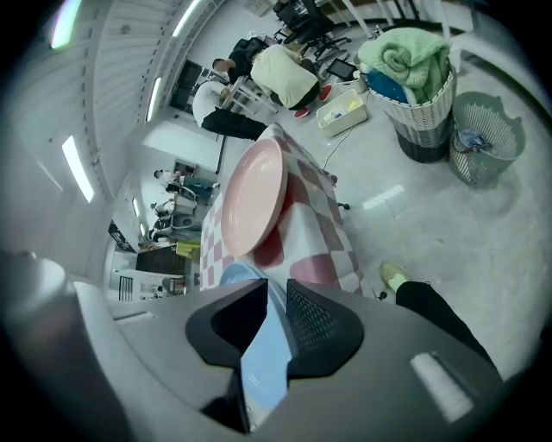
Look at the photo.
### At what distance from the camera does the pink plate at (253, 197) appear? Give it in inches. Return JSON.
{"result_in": 12}

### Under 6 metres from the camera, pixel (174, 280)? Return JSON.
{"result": true}

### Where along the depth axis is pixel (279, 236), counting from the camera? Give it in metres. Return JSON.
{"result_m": 0.21}

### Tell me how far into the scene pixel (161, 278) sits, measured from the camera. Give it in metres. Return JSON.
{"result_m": 3.43}

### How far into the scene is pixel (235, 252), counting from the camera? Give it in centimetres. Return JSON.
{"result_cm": 26}

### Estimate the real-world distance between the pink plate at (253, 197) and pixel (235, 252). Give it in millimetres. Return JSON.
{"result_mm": 131}

